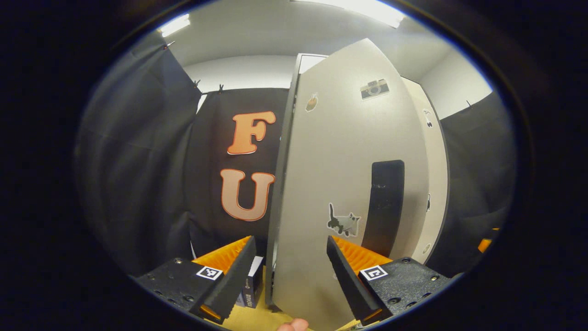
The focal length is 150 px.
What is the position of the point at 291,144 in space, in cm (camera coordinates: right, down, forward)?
(-0.4, -5.7, 30.6)

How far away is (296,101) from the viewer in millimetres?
325

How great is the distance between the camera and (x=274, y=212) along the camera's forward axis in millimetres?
291

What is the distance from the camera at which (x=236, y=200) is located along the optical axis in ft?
2.505

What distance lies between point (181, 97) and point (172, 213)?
2.493ft

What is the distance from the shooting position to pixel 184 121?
26.24 inches

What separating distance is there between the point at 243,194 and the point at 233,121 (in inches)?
20.37

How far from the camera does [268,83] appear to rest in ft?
3.195

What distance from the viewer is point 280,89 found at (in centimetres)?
87.4

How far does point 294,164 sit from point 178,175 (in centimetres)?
72.2

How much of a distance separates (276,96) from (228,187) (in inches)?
28.18

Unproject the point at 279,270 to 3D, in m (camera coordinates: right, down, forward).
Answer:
(-0.032, 0.271, 0.264)

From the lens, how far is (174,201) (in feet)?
1.916

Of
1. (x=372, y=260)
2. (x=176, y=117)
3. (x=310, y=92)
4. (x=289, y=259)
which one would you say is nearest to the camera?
(x=372, y=260)

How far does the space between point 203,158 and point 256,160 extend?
1.117 ft

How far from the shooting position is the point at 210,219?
0.739 m

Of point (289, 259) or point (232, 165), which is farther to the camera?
point (232, 165)

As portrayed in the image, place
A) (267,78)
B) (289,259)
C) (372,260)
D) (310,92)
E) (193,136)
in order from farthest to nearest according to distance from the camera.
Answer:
1. (267,78)
2. (193,136)
3. (310,92)
4. (289,259)
5. (372,260)

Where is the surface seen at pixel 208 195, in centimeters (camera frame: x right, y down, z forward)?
(-50.4, 18.2, 76.1)

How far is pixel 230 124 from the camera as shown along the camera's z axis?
82.5cm

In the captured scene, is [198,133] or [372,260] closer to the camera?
[372,260]

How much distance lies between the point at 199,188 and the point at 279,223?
26.90 inches

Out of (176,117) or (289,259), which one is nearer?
(289,259)
